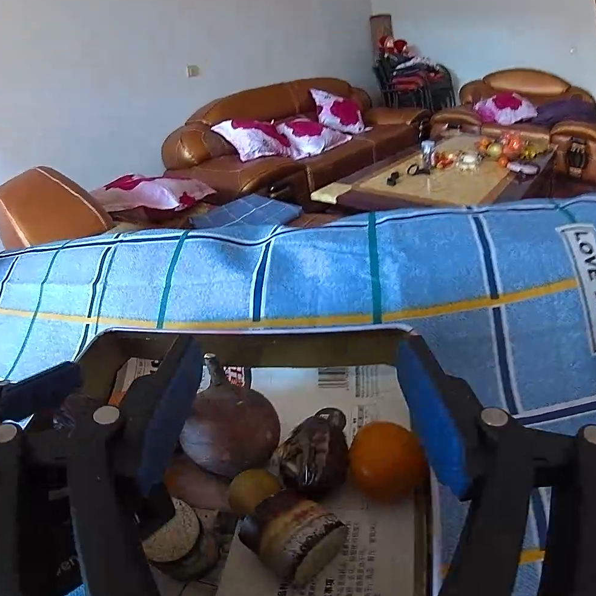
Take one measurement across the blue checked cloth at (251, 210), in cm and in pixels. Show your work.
Physical span ≈ 37.0 cm
Opposite edges: (208, 212), (300, 208)
Span in the image = √((300 − 208)² + (212 − 208)²) = 92 px
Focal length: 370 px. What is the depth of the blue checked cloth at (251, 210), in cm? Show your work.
Distance = focal length × physical span ÷ span in the image = 370 × 37.0 ÷ 92 = 148.8 cm
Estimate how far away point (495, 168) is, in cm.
145.3
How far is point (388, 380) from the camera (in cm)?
20.1
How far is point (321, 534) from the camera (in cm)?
10.5
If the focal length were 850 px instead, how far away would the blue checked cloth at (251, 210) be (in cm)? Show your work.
Distance = focal length × physical span ÷ span in the image = 850 × 37.0 ÷ 92 = 341.8 cm
